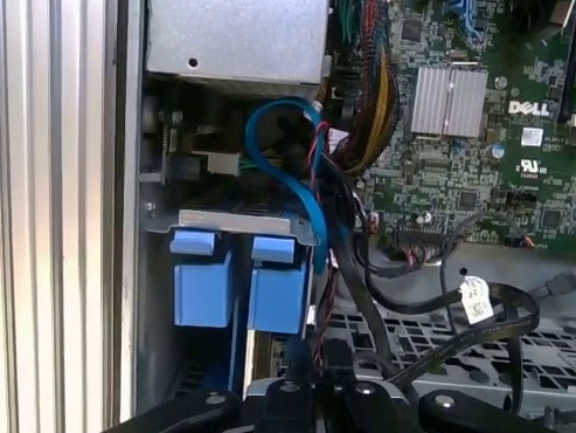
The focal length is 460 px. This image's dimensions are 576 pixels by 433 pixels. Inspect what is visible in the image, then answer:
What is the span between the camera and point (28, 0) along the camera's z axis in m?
0.32

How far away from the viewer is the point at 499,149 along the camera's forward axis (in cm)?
29.7

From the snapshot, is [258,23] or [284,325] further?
[284,325]

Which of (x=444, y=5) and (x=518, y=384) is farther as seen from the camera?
(x=444, y=5)

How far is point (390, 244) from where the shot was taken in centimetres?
32.0

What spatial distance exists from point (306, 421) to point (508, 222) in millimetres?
257

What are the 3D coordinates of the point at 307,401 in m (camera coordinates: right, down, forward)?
(0.005, 0.044, 0.109)

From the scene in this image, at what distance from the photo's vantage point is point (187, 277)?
185 millimetres

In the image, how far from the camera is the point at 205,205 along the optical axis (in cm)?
19.5

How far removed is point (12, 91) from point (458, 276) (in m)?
0.35

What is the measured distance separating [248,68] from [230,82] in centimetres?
1.3

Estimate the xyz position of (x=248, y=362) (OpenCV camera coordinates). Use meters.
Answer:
(-0.017, 0.063, 0.200)

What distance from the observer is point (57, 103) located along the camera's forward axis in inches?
13.03

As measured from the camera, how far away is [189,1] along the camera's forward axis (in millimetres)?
158

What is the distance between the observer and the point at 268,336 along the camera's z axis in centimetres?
19.4

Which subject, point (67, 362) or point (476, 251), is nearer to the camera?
point (476, 251)

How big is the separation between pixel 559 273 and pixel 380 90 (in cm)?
20.7

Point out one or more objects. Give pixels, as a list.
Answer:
- blue cable [305, 196]
